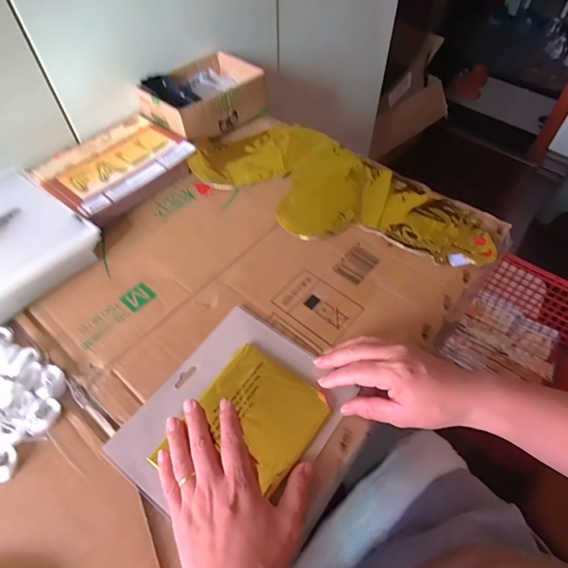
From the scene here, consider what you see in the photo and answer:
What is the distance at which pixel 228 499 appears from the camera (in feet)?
0.98

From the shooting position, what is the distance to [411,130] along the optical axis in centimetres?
185.1

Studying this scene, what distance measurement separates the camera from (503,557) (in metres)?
0.35

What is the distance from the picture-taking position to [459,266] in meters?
0.49

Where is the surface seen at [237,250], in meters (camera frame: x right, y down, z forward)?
(-0.061, -0.044, 0.505)

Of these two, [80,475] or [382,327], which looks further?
[382,327]

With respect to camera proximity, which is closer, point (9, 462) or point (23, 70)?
point (9, 462)

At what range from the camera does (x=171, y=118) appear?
0.61 meters

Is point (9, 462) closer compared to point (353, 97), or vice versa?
point (9, 462)

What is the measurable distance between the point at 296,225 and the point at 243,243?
0.08 meters

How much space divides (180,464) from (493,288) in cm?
86.5

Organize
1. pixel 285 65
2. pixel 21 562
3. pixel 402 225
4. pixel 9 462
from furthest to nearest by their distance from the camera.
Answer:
pixel 285 65
pixel 402 225
pixel 9 462
pixel 21 562

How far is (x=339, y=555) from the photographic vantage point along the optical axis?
51.0cm

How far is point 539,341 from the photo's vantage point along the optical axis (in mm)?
878

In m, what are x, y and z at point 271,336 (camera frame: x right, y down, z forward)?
(-0.014, 0.058, 0.427)

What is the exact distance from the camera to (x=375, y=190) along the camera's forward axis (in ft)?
1.90

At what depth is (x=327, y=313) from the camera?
1.481ft

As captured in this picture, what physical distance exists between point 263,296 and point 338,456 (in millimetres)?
194

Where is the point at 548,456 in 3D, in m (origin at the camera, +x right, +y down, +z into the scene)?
(0.240, 0.156, 0.348)

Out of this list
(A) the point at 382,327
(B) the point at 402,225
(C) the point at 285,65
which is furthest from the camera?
(C) the point at 285,65

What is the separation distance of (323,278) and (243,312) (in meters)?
0.11

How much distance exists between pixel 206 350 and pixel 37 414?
0.17 meters
